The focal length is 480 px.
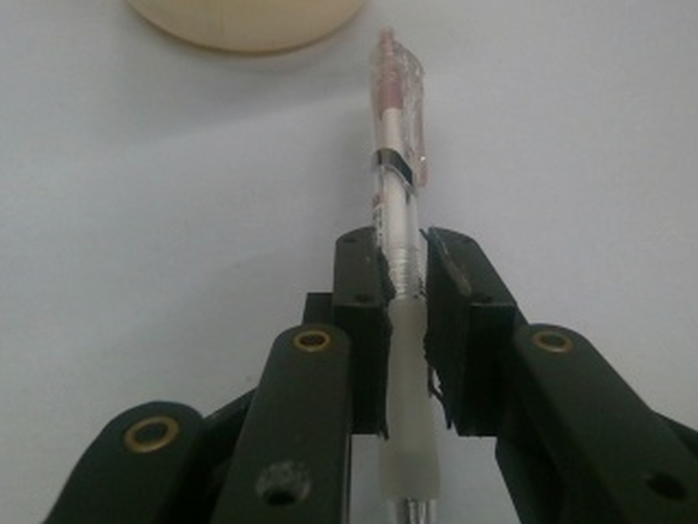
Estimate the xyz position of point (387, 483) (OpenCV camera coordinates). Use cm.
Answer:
(0.7, 3.9, 8.4)

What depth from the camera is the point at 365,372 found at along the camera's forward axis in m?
0.082

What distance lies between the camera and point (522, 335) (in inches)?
3.01

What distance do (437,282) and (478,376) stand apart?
0.020 m

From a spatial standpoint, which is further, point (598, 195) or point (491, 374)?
point (598, 195)

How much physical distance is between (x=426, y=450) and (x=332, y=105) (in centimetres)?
12.3

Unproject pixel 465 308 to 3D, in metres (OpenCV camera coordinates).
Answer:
(0.019, 0.008, 0.079)

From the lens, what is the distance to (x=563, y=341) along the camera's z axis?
75 mm

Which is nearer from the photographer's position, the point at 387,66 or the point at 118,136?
the point at 387,66

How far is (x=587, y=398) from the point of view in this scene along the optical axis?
6.2 centimetres

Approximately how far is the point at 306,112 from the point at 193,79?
43 millimetres

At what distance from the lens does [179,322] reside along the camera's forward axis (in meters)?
0.125

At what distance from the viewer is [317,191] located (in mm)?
149

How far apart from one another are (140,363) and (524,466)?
0.092 meters

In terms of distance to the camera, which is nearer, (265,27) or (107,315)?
(107,315)

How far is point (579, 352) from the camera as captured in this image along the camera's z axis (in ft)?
0.236

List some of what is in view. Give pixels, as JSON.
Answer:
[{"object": "clear pen", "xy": [398, 164]}]

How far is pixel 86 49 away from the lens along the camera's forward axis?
17.1 cm
